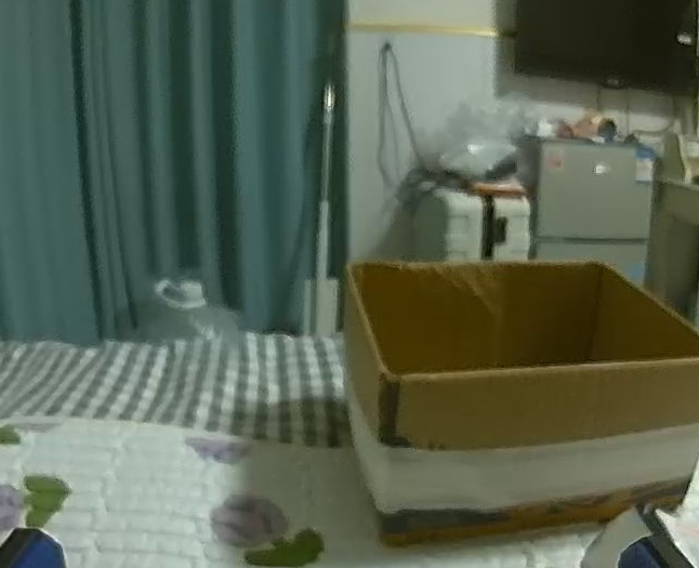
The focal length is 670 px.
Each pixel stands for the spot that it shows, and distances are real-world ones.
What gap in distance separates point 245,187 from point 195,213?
7.58 inches

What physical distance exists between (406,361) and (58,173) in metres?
1.725

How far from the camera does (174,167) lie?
2.191 m

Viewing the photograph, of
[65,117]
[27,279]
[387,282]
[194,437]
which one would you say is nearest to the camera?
[194,437]

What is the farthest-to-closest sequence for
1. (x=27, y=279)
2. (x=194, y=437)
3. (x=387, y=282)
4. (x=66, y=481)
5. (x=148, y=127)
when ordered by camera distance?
1. (x=148, y=127)
2. (x=27, y=279)
3. (x=387, y=282)
4. (x=194, y=437)
5. (x=66, y=481)

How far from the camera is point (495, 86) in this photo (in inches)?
84.28

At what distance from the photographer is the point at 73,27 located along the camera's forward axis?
1.956 m

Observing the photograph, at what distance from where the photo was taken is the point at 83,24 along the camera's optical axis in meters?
1.958

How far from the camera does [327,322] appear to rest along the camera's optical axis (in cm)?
218.2

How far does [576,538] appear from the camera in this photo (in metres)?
0.365

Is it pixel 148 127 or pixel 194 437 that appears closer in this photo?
pixel 194 437

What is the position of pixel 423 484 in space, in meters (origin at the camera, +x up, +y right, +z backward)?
(-0.106, 0.040, -0.343)

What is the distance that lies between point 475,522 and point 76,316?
1.922 m

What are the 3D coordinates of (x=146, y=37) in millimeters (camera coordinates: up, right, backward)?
(836, -666, -2058)

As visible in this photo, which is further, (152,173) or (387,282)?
(152,173)

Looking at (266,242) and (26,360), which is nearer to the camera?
(26,360)

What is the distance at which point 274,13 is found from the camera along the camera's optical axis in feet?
6.907

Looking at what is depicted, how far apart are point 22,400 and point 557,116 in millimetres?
2055

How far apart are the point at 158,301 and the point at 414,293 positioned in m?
1.231

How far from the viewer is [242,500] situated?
15.23 inches

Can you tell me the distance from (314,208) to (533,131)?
77.4 cm

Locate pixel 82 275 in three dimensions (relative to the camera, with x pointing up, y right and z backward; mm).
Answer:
(41, -883, -2101)

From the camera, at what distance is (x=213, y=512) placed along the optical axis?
37.2 centimetres
